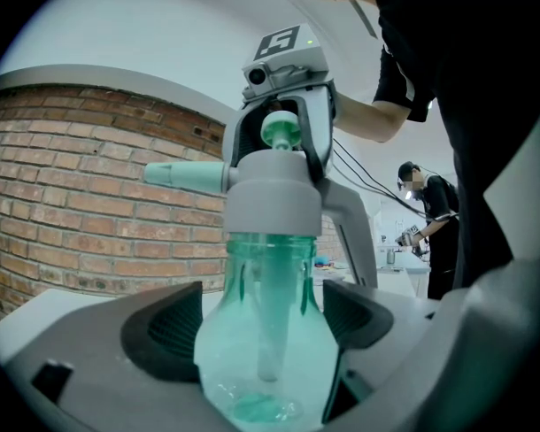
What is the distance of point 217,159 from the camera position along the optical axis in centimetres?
50.9

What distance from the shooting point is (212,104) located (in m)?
0.381

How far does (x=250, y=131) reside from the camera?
0.134 metres

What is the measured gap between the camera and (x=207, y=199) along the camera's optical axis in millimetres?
468

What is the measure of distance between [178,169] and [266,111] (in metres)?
0.116

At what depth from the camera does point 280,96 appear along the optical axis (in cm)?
10.9

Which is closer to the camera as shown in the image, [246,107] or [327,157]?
[327,157]

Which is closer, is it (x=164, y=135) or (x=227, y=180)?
(x=227, y=180)

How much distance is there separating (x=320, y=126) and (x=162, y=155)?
0.517 meters

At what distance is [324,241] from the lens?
108.3 cm

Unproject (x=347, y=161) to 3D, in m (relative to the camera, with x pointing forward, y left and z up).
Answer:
(1.370, -0.893, 0.630)

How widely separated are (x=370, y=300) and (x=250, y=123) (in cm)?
17.6

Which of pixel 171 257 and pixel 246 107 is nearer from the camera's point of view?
pixel 246 107

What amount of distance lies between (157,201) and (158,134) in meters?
0.252

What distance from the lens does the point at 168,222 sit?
14.51 inches

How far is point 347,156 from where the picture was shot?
4.731ft

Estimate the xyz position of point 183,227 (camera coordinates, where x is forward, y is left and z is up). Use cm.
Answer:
(40.0, 28.9, -3.9)

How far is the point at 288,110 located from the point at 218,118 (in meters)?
0.517

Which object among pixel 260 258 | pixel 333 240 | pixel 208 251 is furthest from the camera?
pixel 333 240

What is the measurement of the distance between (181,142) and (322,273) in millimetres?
841

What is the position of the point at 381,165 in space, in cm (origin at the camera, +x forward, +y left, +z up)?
(247.9, -258.2, 118.2)

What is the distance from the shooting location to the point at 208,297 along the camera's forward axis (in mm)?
395

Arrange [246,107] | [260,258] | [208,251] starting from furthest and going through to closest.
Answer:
[208,251], [246,107], [260,258]
